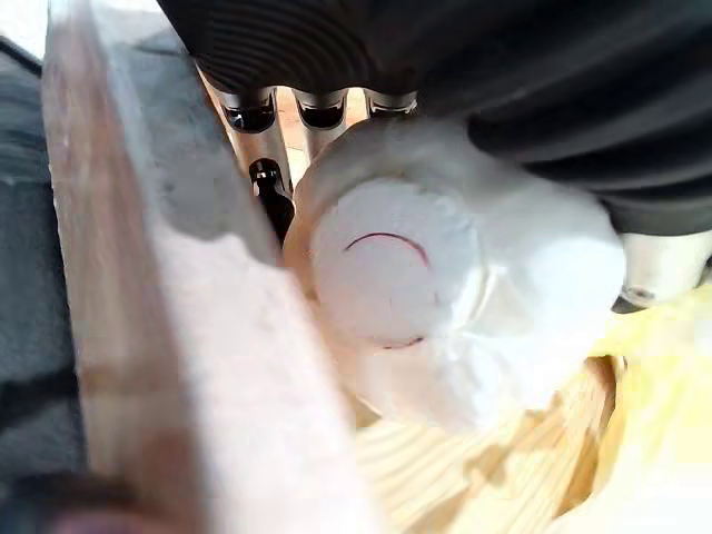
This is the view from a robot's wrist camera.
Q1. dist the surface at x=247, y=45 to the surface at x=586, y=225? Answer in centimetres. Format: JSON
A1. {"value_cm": 9.1}

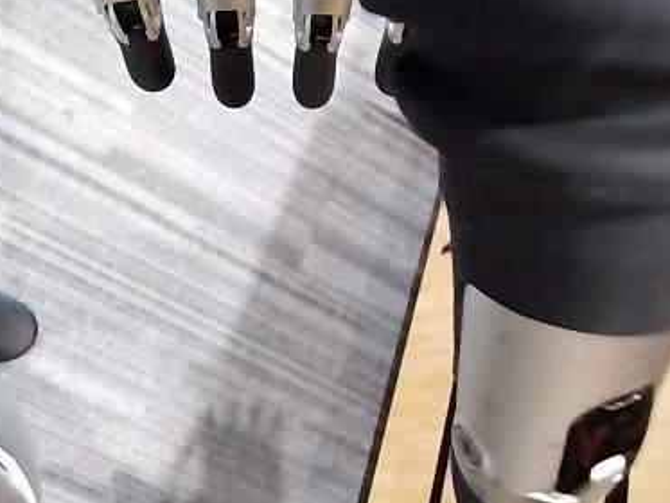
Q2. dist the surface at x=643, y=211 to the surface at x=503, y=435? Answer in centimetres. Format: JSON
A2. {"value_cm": 4.4}

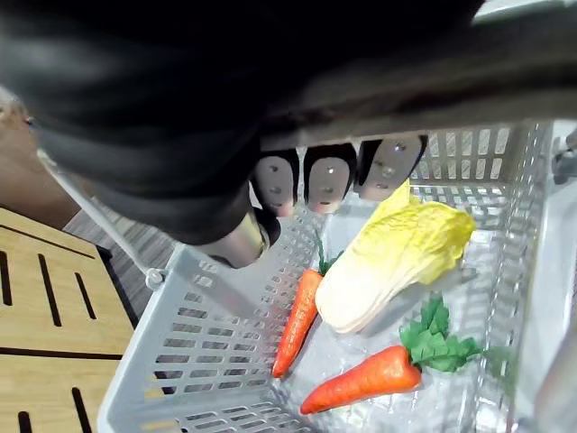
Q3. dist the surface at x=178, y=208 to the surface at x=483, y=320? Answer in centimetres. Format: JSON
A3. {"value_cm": 29.2}

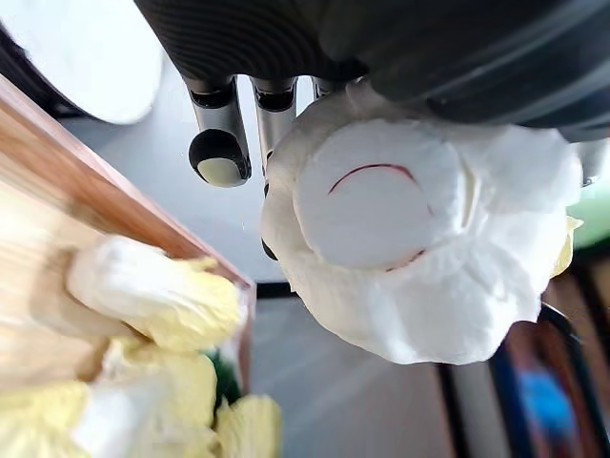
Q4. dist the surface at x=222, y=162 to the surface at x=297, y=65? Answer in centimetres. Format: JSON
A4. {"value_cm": 5.3}

